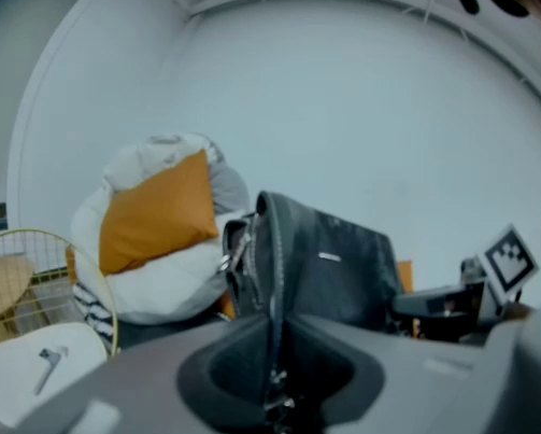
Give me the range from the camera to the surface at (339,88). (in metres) That's 0.755 m.
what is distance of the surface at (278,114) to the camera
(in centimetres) It's roughly 83.9 cm from the lens.
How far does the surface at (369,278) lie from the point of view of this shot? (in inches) 6.9 in or so.
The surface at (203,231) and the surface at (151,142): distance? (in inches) Just about 20.8 in.
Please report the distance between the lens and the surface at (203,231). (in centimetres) About 44.1 cm.
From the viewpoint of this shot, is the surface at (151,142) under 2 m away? yes
